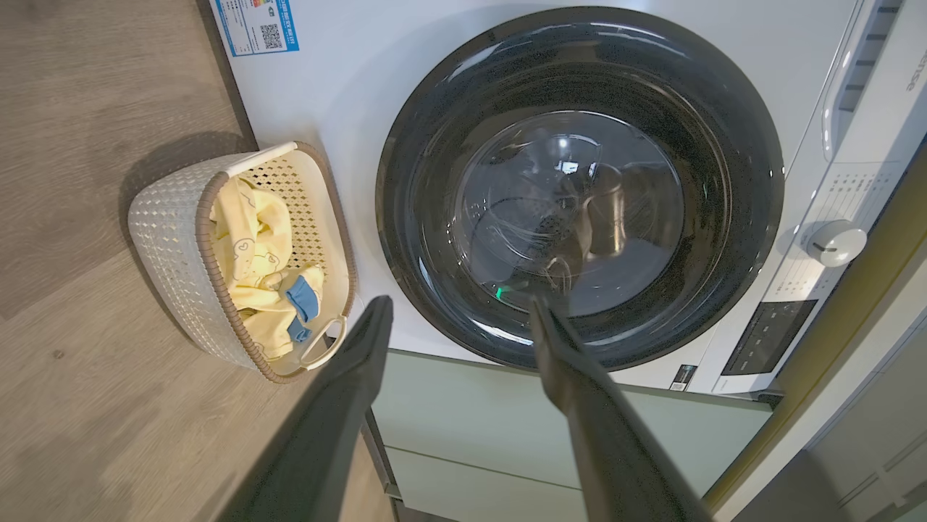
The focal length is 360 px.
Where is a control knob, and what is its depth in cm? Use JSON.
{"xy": [837, 242], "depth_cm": 39.3}
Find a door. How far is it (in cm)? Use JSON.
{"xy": [580, 188], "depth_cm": 46.7}
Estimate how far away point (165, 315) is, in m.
0.44
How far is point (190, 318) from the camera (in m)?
0.42
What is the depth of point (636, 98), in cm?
37.5
